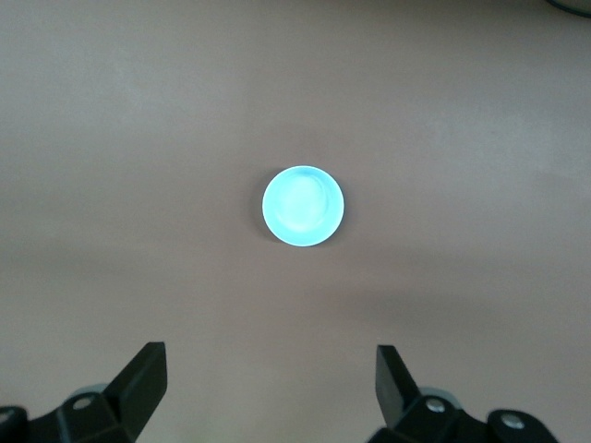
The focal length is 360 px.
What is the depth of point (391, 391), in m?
0.12
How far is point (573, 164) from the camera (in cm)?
57.3
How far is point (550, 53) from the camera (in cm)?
53.9
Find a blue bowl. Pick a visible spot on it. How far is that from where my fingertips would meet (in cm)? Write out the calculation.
Where the fingertips would meet: at (274, 353), depth ≈ 16.4 cm
Blue bowl: at (302, 198), depth ≈ 56.6 cm
Ahead = object depth - fingertip depth = 56.6 - 16.4 = 40.2 cm
Right of the fingertips ≈ 1.8 cm
Down from the fingertips ≈ -9.8 cm
Distance = sqrt(ahead^2 + right^2 + down^2) = sqrt(40.2^2 + 1.8^2 + (-9.8)^2) = 41.4 cm
